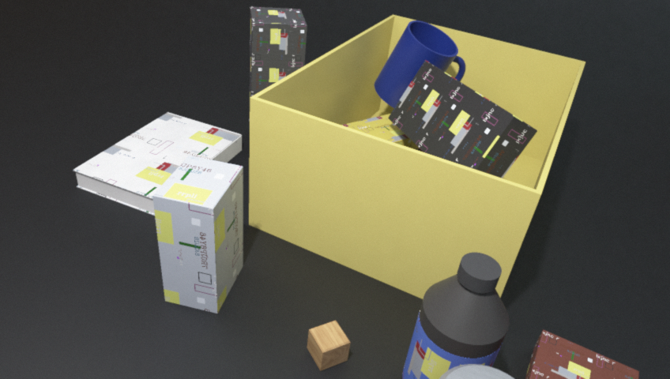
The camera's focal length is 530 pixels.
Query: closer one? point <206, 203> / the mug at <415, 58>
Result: point <206, 203>
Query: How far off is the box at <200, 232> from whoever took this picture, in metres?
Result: 0.468 m
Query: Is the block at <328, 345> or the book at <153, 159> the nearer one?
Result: the block
